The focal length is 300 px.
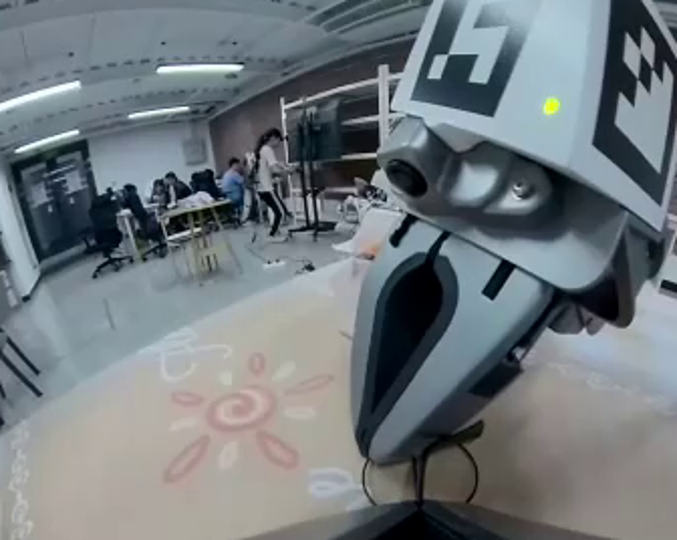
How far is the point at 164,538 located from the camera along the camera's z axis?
0.101 meters

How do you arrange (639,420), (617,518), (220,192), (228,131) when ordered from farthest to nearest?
1. (228,131)
2. (220,192)
3. (639,420)
4. (617,518)

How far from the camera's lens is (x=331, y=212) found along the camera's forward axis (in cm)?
443.9

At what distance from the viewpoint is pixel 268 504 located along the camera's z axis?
0.114 metres

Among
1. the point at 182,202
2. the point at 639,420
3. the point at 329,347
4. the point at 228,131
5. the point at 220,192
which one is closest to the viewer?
the point at 639,420

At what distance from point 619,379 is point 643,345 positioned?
0.072m

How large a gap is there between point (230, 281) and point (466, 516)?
10.446ft

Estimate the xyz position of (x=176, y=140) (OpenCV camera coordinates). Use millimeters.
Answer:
(-2890, -2369, 5360)

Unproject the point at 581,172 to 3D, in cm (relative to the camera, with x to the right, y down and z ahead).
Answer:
(6.0, -2.9, 6.4)

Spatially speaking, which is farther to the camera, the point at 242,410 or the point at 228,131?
the point at 228,131

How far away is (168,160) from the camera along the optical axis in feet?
17.421

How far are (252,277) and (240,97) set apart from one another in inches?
146.39

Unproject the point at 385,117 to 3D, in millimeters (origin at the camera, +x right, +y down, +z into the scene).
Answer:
(490, -1818, 3567)

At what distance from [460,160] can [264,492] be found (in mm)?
173

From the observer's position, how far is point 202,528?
105mm

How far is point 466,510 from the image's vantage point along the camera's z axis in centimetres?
6.2

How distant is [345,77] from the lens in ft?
13.560

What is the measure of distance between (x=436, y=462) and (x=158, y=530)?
142 mm

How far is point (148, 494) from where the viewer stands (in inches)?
4.91

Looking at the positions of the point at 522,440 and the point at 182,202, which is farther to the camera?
the point at 182,202

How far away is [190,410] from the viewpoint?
184 mm

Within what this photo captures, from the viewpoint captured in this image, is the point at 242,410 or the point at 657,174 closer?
the point at 657,174

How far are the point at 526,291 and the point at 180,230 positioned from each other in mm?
3666
